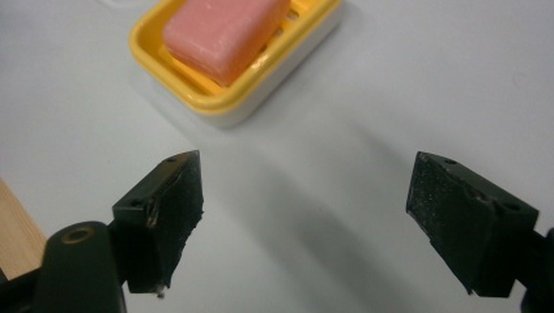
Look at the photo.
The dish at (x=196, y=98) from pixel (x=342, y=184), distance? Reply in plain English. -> About 10.0 cm, straight-line.
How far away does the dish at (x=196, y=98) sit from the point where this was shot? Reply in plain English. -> 16.1 cm from the camera.
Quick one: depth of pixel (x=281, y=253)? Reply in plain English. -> 16.3 cm from the camera.
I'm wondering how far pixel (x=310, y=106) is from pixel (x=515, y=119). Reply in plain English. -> About 12.6 cm.
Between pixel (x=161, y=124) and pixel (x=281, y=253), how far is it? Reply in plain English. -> roughly 12.1 cm
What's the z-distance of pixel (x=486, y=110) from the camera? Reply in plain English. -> Approximately 17.8 cm.
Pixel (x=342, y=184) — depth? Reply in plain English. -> 17.2 cm or so.
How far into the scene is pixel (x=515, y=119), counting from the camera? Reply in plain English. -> Close to 17.4 cm.
